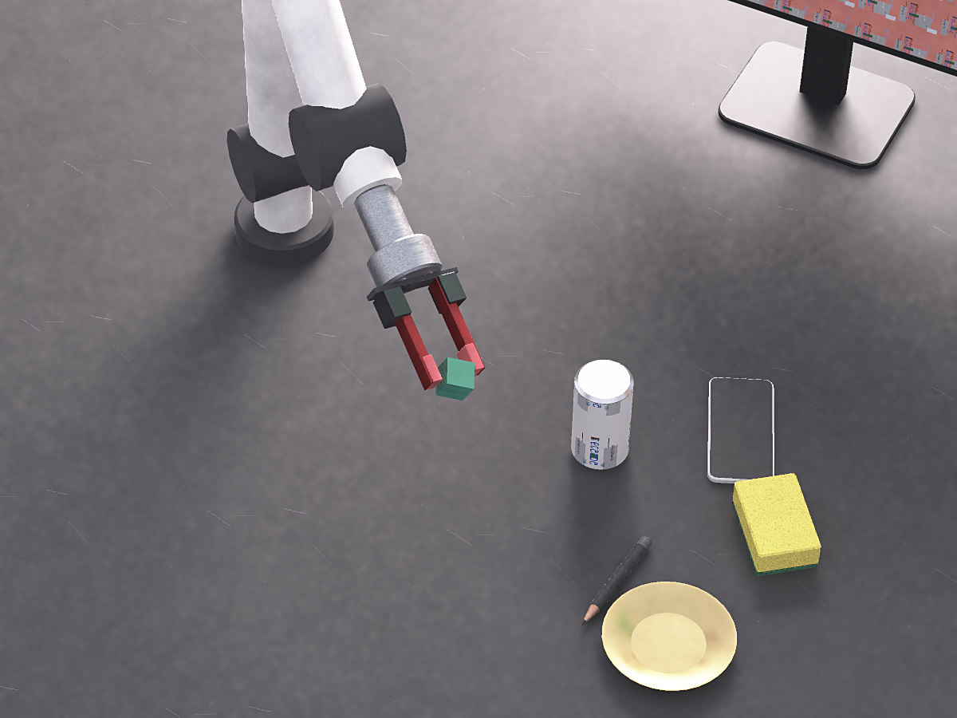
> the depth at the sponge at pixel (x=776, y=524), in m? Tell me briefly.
About 3.09 m.
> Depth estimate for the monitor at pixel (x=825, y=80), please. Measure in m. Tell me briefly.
About 3.57 m.
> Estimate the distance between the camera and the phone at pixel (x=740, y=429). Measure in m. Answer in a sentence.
The camera is 3.22 m from the phone at pixel (x=740, y=429).
